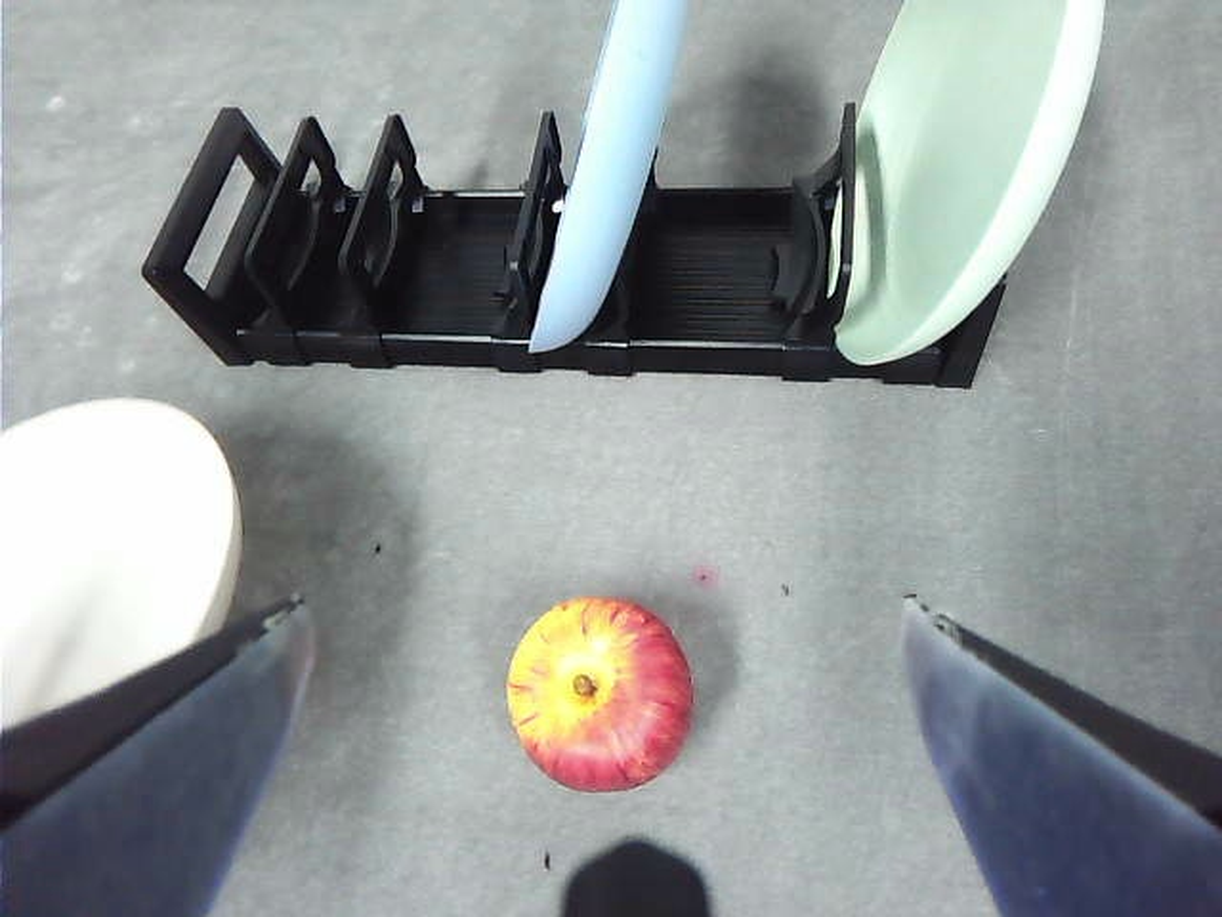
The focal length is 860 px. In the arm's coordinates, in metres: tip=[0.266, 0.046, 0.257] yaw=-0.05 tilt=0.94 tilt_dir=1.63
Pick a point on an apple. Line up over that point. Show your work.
Apple: pixel (596, 694)
Going straight down, the gripper lands at: (701, 849)
Error right in the image ≈ -0.034 m
Error up in the image ≈ 0.043 m
Image right, in the arm's axes = (cos(yaw), sin(yaw)) = (cos(-0.05), sin(-0.05)) = (0.999, -0.050)
Image up, in the arm's axes = (-sin(yaw), cos(yaw)) = (0.050, 0.999)
Move = error right × image right + error up × image up = -0.034 × (0.999, -0.050) + 0.043 × (0.050, 0.999) = (-0.032, 0.045) m
Goal = tip + move = (0.266, 0.046) + (-0.032, 0.045) = (0.234, 0.091) m
Length of the move = √((-0.032)² + 0.045²) = 0.055 m
Lined up before moving (within 0.02 m)? 0.055 ≥ 0.02, so no
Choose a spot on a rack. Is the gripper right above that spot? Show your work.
Rack: pixel (461, 287)
Going straight down, the gripper lands at: (701, 849)
Error right in the image ≈ -0.123 m
Error up in the image ≈ 0.286 m
Image right, in the arm's axes = (cos(yaw), sin(yaw)) = (cos(-0.05), sin(-0.05)) = (0.999, -0.050)
Image up, in the arm's axes = (-sin(yaw), cos(yaw)) = (0.050, 0.999)
Move = error right × image right + error up × image up = -0.123 × (0.999, -0.050) + 0.286 × (0.050, 0.999) = (-0.109, 0.292) m
Goal = tip + move = (0.266, 0.046) + (-0.109, 0.292) = (0.157, 0.338) m
Length of the move = √((-0.109)² + 0.292²) = 0.312 m
Lined up (within 0.02 m)? 0.312 ≥ 0.02, so no
